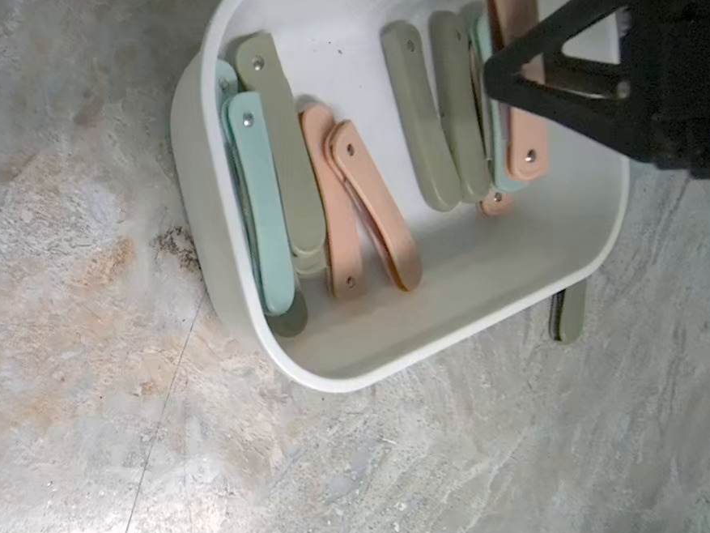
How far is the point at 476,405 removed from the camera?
39.1cm

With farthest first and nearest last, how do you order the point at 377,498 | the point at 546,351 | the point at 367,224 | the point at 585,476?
the point at 585,476, the point at 546,351, the point at 377,498, the point at 367,224

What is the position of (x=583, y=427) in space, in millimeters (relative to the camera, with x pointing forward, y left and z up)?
(465, -158, -114)

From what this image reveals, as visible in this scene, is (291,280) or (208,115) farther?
(291,280)

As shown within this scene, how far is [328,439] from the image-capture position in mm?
313

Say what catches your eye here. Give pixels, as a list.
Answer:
- box (195, 169)

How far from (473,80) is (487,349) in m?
0.156

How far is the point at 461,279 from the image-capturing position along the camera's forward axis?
344mm

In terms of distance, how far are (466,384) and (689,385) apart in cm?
26.1

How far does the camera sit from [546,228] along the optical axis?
37.6 cm

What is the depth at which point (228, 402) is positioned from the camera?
27.1cm

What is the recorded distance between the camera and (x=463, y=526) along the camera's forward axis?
386 mm

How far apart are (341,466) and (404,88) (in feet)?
0.660

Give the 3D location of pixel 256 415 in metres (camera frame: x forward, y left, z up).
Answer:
(0.282, 0.052, -0.074)

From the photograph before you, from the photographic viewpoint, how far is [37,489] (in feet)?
0.680

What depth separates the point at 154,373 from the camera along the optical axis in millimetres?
245

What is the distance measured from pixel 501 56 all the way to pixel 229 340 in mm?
173

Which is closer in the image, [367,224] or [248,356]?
[248,356]
